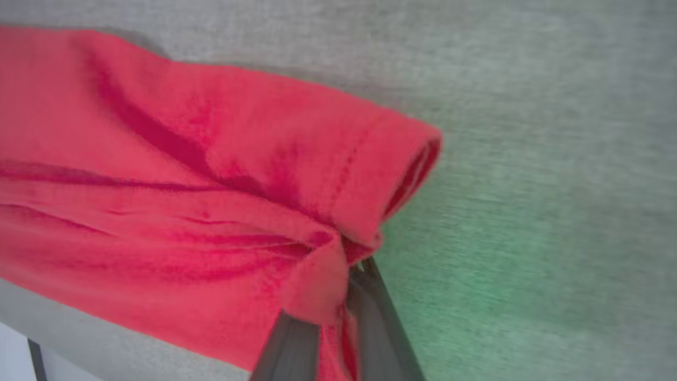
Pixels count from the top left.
far object the point at (116, 199) vs the point at (527, 95): point at (116, 199)
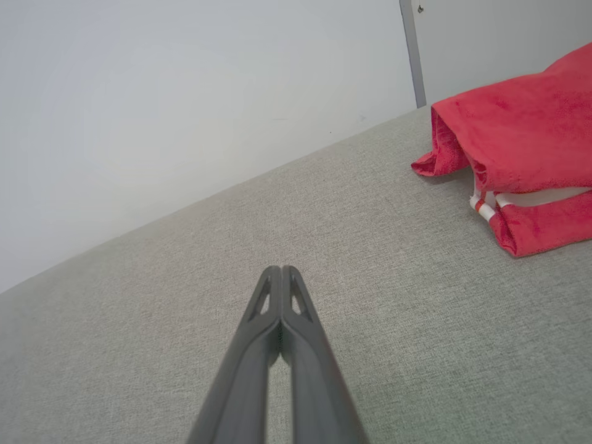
far object the point at (476, 216) vs the point at (219, 68): point at (219, 68)
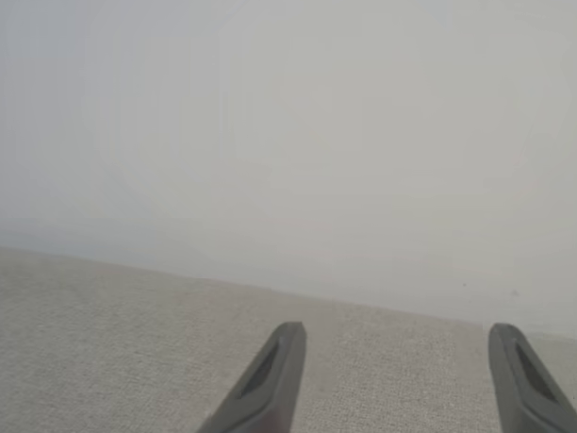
far object the point at (90, 135) vs the point at (323, 371): point at (90, 135)
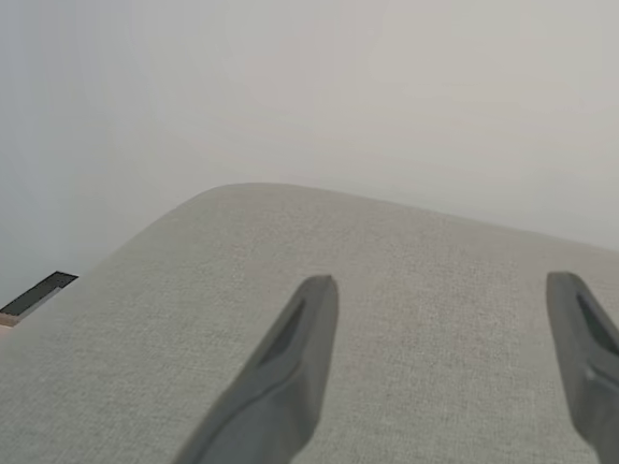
far object the point at (418, 46) vs the point at (169, 183): point at (169, 183)
